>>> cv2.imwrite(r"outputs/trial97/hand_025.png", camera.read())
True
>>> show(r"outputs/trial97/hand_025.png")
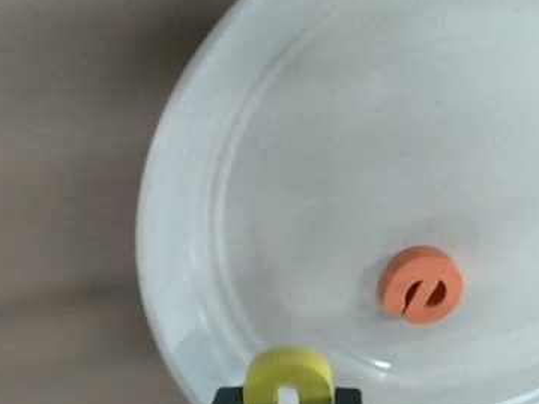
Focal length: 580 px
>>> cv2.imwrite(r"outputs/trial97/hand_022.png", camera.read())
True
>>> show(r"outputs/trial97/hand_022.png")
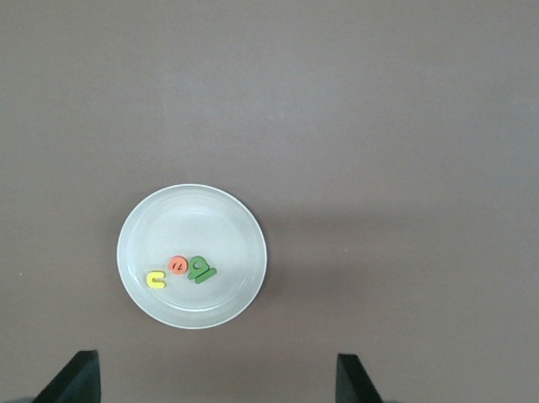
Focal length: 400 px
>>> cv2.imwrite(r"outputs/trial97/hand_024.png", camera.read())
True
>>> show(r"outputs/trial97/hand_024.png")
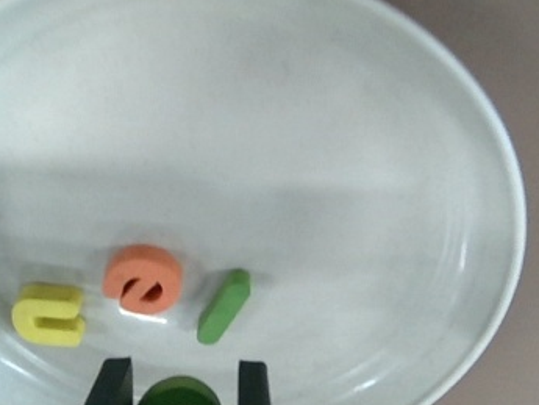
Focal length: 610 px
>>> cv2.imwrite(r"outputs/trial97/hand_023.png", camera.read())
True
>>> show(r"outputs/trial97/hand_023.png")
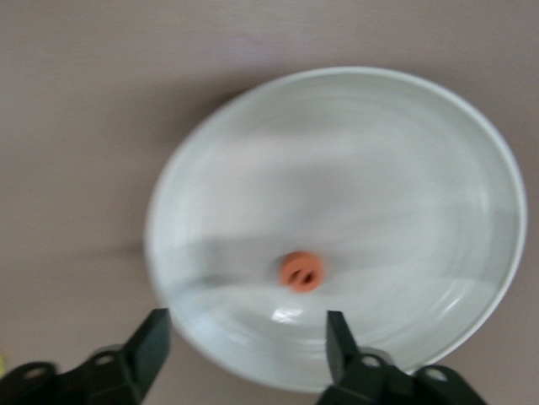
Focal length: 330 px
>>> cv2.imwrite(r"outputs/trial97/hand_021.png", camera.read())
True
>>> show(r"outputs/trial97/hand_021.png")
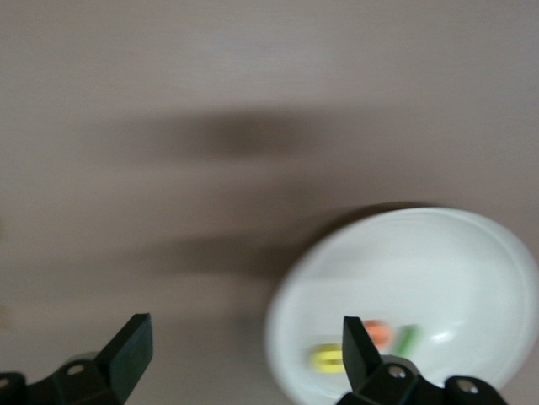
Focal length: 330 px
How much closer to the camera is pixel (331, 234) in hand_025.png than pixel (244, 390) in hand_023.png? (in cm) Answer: 7.1 cm
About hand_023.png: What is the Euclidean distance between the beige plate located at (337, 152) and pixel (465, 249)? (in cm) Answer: 9.6 cm
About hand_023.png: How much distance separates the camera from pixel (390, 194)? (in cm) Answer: 18.3 cm
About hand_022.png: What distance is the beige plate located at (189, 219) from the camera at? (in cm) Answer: 54.1 cm
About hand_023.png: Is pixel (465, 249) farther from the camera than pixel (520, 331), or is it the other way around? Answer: Pixel (520, 331)
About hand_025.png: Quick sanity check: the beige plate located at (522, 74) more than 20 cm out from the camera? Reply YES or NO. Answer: NO
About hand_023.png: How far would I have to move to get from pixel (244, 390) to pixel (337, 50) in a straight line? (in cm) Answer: 24.6 cm
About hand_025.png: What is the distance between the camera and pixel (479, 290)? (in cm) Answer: 19.1 cm
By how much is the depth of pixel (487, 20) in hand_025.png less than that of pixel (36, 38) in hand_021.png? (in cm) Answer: 4.1 cm
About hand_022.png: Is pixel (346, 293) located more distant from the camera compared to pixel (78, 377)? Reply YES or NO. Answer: YES
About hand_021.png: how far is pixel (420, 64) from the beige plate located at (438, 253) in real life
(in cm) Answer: 13.7 cm
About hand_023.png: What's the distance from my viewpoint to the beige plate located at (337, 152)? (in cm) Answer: 17.4 cm
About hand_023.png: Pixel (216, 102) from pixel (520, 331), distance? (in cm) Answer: 25.1 cm
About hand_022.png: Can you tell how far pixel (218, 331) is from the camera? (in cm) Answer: 56.5 cm
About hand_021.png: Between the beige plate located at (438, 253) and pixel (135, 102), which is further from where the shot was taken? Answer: The beige plate located at (438, 253)
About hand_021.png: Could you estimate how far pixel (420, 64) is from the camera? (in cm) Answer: 21.0 cm
